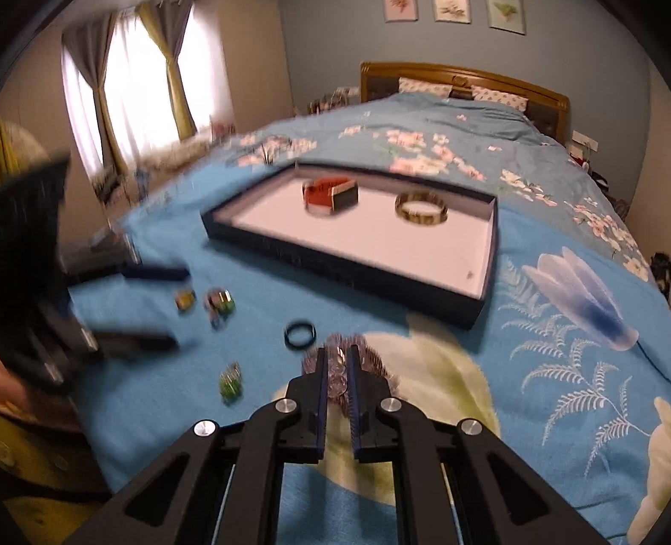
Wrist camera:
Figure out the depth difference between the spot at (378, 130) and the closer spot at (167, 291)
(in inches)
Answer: 21.4
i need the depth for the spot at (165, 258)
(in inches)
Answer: 10.6
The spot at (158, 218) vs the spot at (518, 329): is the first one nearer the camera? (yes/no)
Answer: No
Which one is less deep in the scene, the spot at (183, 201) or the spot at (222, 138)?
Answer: spot at (183, 201)
